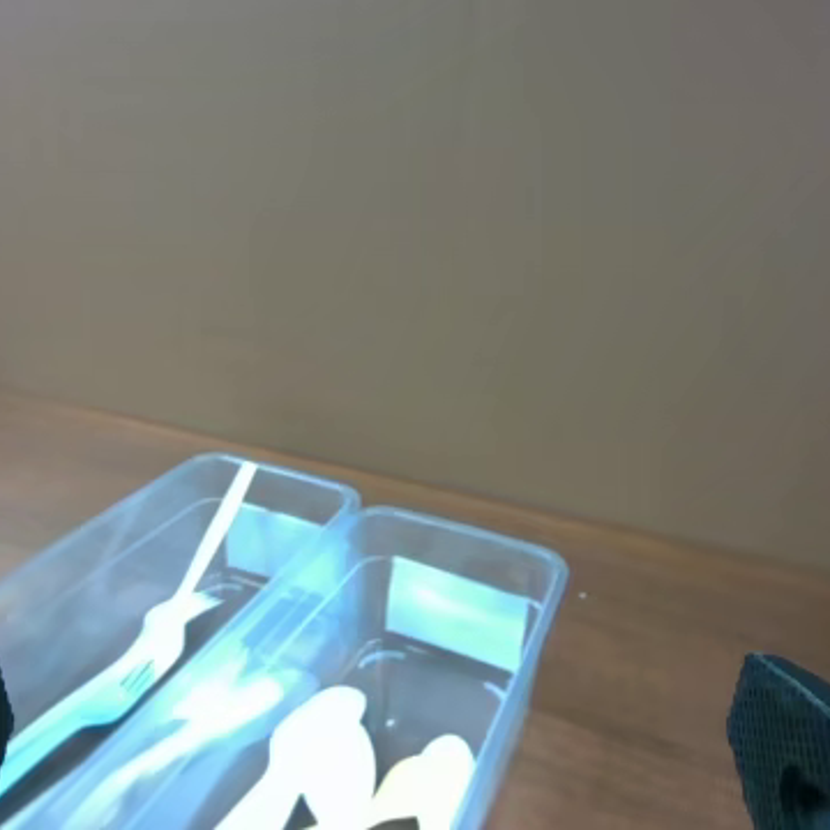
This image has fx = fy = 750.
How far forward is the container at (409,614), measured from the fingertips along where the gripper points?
31.7 cm.

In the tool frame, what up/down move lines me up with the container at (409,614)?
Down by 25.0 cm.

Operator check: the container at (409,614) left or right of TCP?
Right.

